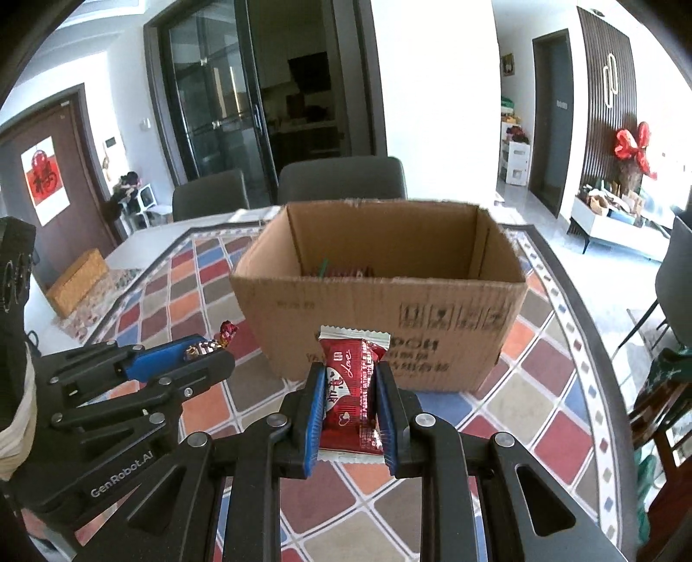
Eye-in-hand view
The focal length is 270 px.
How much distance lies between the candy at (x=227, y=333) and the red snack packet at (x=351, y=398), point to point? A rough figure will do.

0.09 m

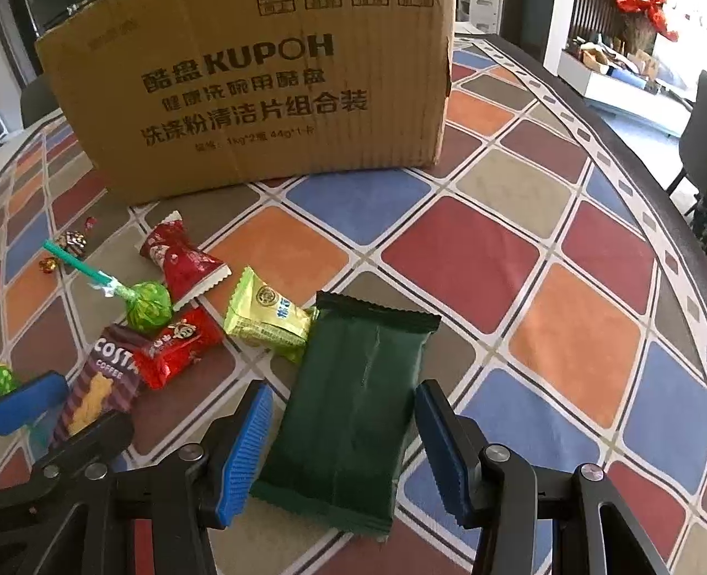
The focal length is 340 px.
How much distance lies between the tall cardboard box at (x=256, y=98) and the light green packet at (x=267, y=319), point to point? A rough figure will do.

0.12 m

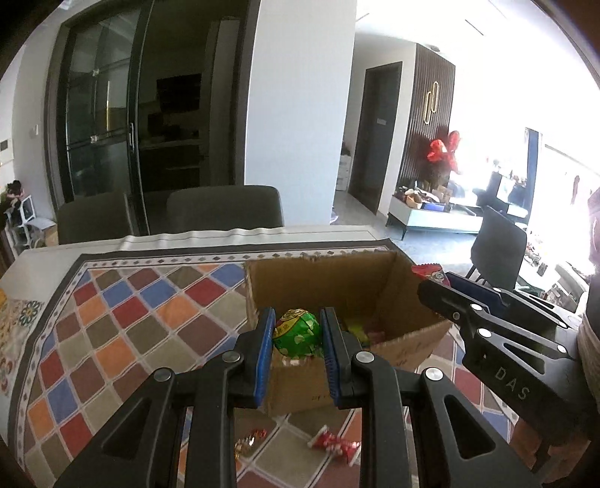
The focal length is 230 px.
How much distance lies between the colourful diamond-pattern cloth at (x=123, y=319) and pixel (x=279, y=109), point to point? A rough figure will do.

1.27 m

